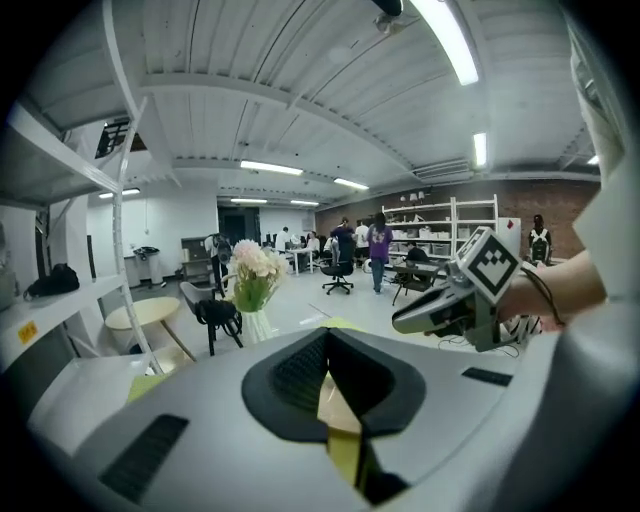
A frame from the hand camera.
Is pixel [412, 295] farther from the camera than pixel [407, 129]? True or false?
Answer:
True.
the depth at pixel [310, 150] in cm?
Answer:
269
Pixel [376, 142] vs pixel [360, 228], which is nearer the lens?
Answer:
pixel [376, 142]
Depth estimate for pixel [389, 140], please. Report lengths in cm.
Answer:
225
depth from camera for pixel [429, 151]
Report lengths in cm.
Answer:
238
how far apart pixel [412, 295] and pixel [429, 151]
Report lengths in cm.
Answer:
298
